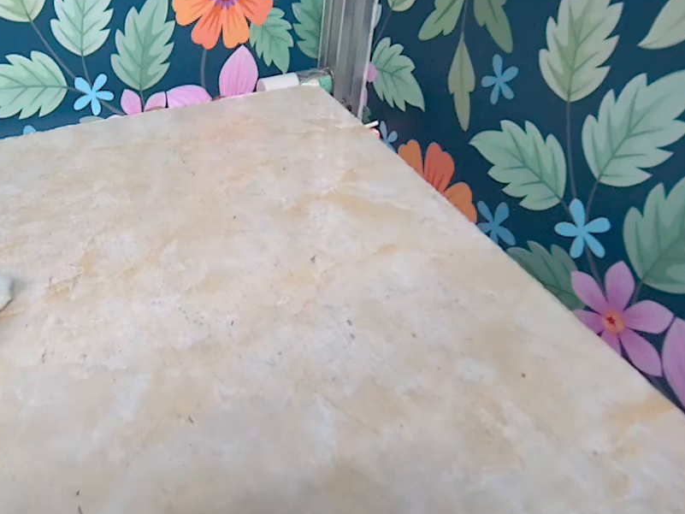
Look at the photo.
How far off is the spot at pixel (387, 159) from whoever took this picture (meters)? Digits only. 0.430
Quick one: the spot at pixel (202, 502) or the spot at pixel (263, 228), which is farther out from the camera? spot at pixel (263, 228)
Is distance camera to the spot at pixel (576, 78) smaller than 0.2 meters? No
